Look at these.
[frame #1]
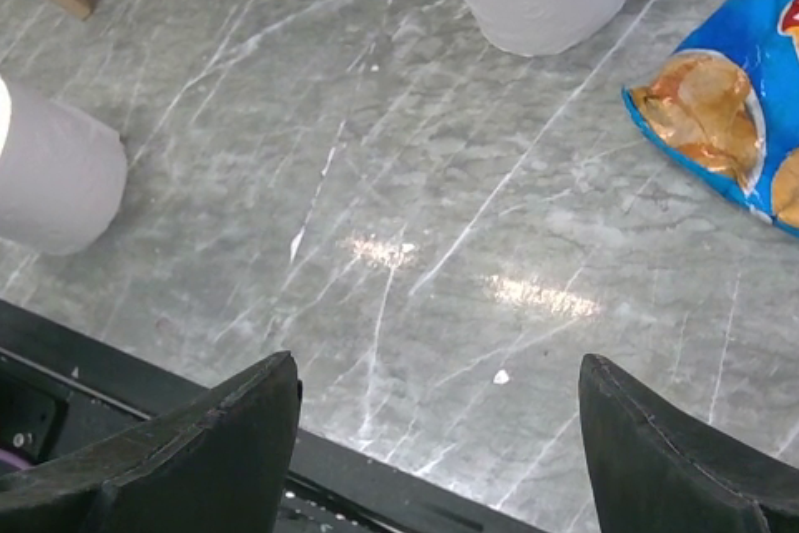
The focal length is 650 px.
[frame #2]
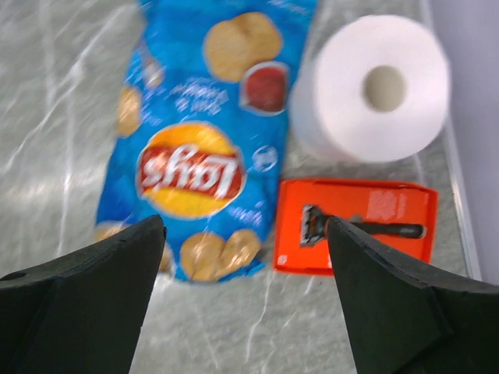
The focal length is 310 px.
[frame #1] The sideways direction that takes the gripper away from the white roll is right.
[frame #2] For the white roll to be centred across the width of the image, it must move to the left.
